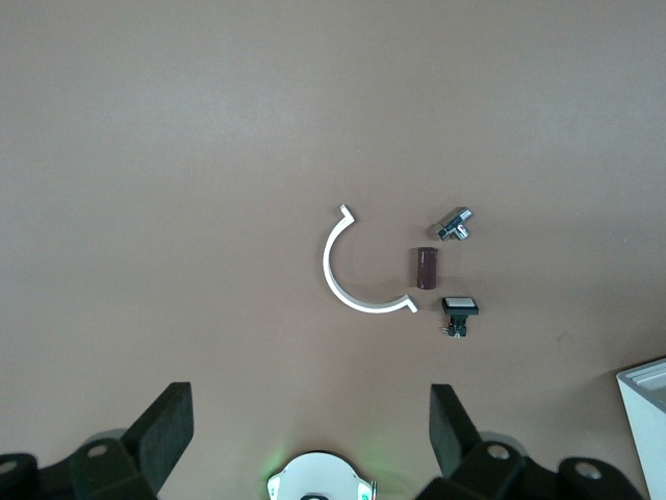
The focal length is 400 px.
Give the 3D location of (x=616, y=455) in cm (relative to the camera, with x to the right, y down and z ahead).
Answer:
(48.5, 34.8, 69.3)

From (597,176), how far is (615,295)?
191mm

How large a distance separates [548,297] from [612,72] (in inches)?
13.16

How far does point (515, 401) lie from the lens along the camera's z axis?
2.231 ft

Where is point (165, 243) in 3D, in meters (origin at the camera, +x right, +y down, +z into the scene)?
(-0.274, -0.018, 0.647)

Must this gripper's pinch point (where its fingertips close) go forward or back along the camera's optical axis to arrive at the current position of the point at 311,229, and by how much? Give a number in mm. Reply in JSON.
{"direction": "forward", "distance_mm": 465}

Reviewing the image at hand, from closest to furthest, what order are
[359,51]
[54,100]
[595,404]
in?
1. [359,51]
2. [54,100]
3. [595,404]

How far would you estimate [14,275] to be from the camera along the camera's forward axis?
0.673m

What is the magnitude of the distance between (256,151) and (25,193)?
38.3cm

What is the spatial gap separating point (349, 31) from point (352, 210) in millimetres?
252

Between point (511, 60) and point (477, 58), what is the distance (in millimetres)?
48

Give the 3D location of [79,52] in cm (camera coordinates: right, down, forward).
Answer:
(-37.7, -29.6, 58.7)

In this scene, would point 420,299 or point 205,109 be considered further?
point 420,299

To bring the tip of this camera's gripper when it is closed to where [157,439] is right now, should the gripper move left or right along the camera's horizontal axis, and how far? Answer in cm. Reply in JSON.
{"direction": "left", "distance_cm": 4.5}

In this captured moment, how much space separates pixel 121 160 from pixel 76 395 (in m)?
0.433

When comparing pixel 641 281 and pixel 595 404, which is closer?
pixel 641 281

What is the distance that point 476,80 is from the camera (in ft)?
1.865

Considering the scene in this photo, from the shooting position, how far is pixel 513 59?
560mm

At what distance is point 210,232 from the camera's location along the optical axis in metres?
0.639

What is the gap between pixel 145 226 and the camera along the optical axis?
0.642 metres

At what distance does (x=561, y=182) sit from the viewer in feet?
1.950

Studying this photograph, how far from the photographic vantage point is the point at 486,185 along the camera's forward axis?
60.1cm

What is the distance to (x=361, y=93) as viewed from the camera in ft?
1.904

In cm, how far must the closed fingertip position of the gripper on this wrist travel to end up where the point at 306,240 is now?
47.9

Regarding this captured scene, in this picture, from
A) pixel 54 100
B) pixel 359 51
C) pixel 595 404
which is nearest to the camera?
pixel 359 51

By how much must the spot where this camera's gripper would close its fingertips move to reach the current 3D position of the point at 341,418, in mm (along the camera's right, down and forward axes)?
(20, 224, 540)

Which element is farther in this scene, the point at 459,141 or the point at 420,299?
the point at 420,299
